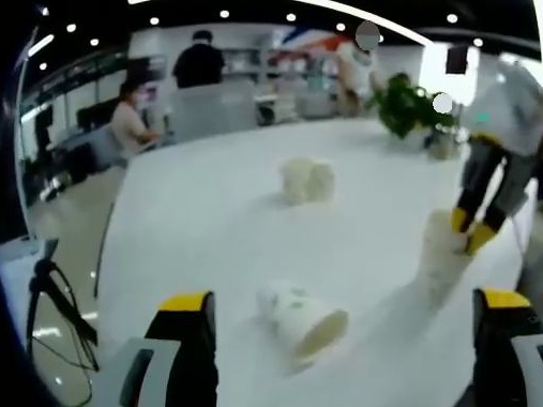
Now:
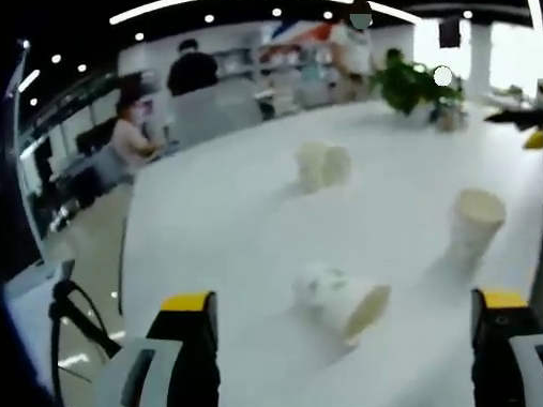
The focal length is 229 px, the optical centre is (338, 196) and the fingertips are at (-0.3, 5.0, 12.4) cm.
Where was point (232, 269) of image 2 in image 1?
[205, 271]
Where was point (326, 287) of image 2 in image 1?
[285, 305]
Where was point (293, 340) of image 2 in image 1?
[252, 349]
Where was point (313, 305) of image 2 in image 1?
[272, 320]
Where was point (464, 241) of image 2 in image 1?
[429, 271]
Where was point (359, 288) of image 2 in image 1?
[318, 310]
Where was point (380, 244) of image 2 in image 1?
[349, 267]
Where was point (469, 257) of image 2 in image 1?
[434, 289]
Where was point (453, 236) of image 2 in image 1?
[420, 265]
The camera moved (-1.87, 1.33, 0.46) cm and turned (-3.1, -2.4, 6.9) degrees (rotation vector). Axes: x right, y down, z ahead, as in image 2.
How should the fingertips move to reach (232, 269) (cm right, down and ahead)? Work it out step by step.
Match in image 1: (205, 271)
Lens distortion: too large to triangulate
Estimated depth ≈ 30.2 cm
Right of the camera ≈ -15.7 cm
Down from the camera ≈ 10.8 cm
From the fingertips = (right, down, depth) - fingertips = (-15.7, 10.8, 30.2) - (-0.3, 5.0, 12.4) = (-15.4, 5.8, 17.8) cm
Would the fingertips close on that exact spot? no
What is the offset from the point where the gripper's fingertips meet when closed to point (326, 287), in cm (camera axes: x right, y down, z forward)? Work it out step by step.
Match in image 1: (285, 305)
Lens distortion: too large to triangulate
Estimated depth ≈ 20.9 cm
Right of the camera ≈ -1.1 cm
Down from the camera ≈ 8.8 cm
From the fingertips = (right, down, depth) - fingertips = (-1.1, 8.8, 20.9) - (-0.3, 5.0, 12.4) = (-0.8, 3.8, 8.5) cm
Would the fingertips close on that exact spot? no
